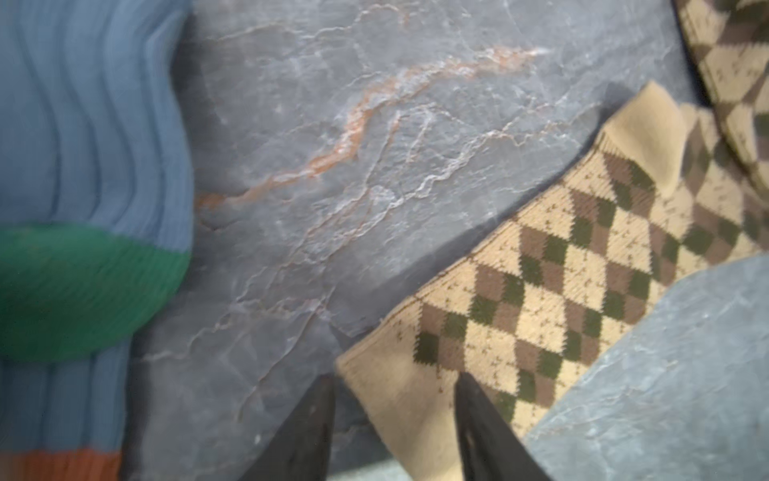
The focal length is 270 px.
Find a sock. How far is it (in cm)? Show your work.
Location: (516, 318)
Edge pixels: (505, 222), (604, 351)
Apparent size = sqrt((604 - 505)^2 + (351 - 222)^2) = 163 px
Real size ≈ 7.5 cm
Distance from the camera = focal length * real size / apparent size = 270 * 7.5 / 163 = 12.4 cm
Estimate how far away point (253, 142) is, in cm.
9.9
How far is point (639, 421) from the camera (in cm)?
13.2
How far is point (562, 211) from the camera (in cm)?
12.1
